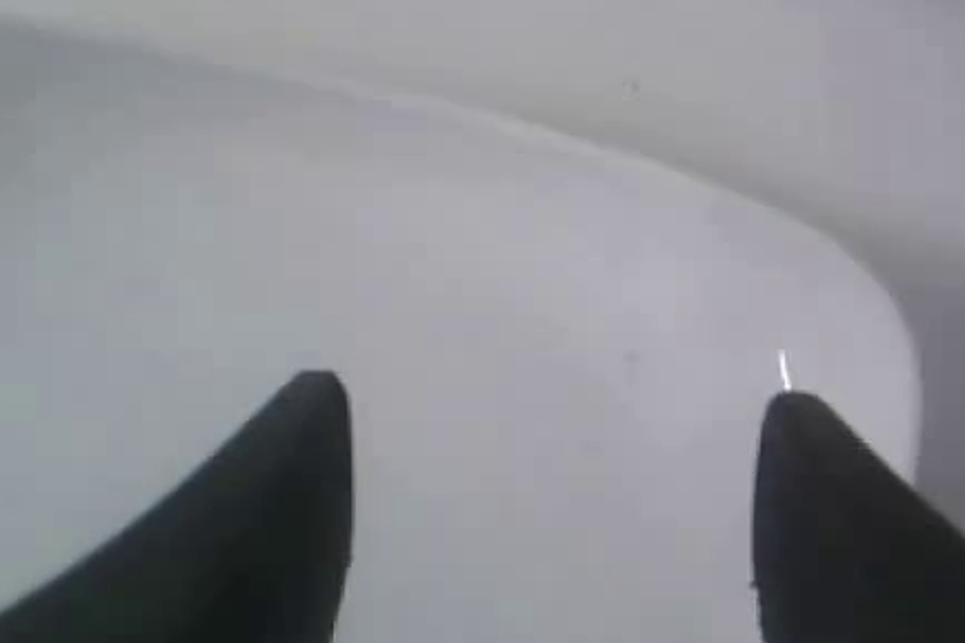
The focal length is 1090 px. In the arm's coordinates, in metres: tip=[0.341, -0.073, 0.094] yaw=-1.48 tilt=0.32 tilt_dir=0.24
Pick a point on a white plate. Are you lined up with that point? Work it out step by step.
White plate: pixel (116, 239)
Spot straight below the gripper: (577, 373)
Offset right in the image ≈ -0.093 m
Offset up in the image ≈ 0.025 m
Image right, in the arm's axes = (cos(yaw), sin(yaw)) = (cos(-1.48), sin(-1.48)) = (0.091, -0.996)
Image up, in the arm's axes = (-sin(yaw), cos(yaw)) = (0.996, 0.091)
Move = offset right × image right + offset up × image up = -0.093 × (0.091, -0.996) + 0.025 × (0.996, 0.091) = (0.016, 0.095) m
New position = tip + move = (0.341, -0.073) + (0.016, 0.095) = (0.357, 0.022) m
Distance to move = √(0.016² + 0.095²) = 0.096 m
Lined up (within 0.02 m)? 0.096 ≥ 0.02, so no
